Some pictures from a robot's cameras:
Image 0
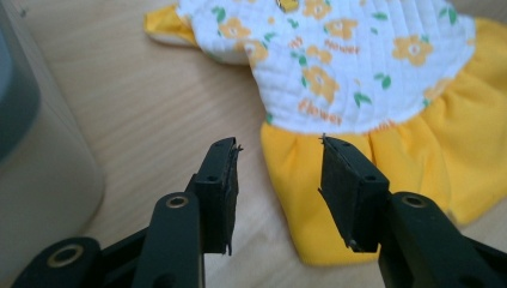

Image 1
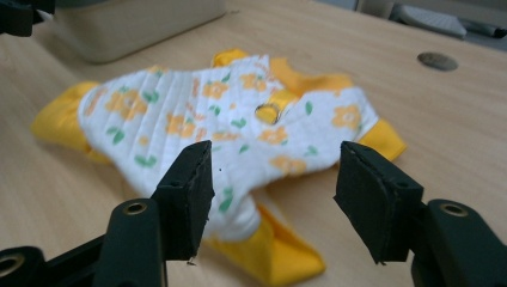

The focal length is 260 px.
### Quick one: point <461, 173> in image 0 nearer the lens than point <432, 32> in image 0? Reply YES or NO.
YES

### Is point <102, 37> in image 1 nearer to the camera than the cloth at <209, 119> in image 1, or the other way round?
the cloth at <209, 119> in image 1

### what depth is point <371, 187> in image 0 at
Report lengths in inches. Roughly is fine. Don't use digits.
three inches

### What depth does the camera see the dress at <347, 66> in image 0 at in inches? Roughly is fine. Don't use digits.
eight inches

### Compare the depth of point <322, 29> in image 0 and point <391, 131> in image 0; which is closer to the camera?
point <391, 131> in image 0

